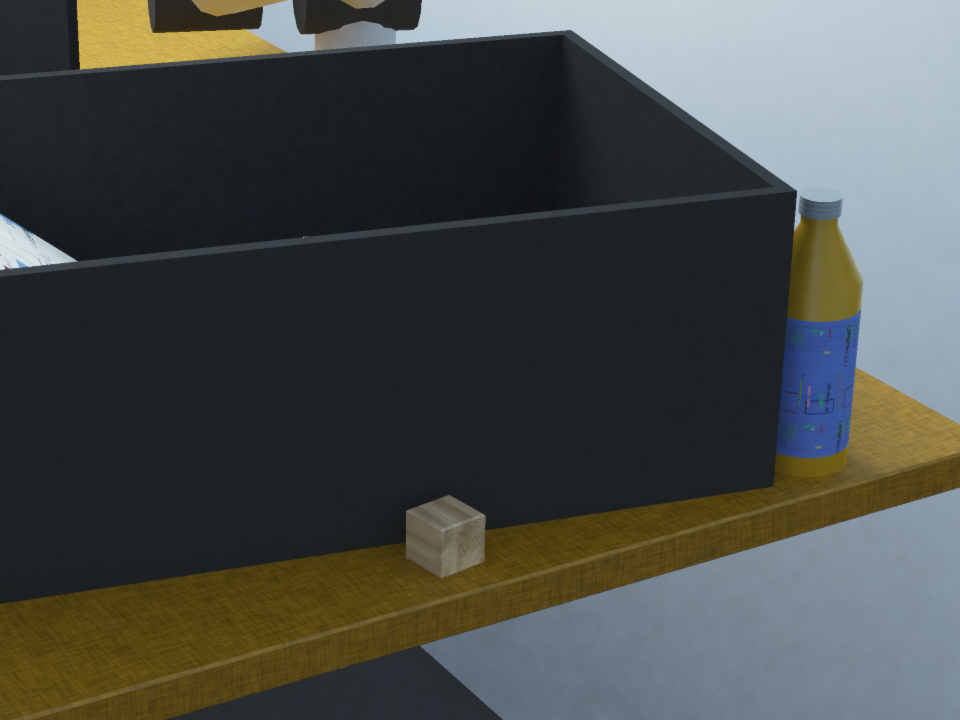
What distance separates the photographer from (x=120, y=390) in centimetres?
146.4

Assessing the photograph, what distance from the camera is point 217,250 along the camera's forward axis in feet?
4.77

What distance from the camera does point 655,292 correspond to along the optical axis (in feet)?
5.15

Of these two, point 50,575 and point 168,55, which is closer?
point 50,575

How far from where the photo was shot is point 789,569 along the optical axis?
2364 mm

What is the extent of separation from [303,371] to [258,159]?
396 mm

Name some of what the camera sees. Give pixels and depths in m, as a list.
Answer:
- bottle (819, 341): 1.639 m

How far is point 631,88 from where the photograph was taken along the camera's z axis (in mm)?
1790

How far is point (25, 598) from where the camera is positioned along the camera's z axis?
1497 millimetres

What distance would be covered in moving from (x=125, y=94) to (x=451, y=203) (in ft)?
0.94

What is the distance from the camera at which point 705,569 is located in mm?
2494

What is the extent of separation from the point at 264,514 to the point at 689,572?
1.06 meters

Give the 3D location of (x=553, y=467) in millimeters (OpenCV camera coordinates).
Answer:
(49, 72, 1596)

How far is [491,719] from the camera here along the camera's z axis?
294.9cm

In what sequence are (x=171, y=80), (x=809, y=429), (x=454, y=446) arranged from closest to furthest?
(x=454, y=446)
(x=809, y=429)
(x=171, y=80)

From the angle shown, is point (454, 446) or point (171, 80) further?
point (171, 80)

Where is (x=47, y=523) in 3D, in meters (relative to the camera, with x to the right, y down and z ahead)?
(-0.270, 0.102, 1.482)

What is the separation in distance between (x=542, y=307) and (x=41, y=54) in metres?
0.63
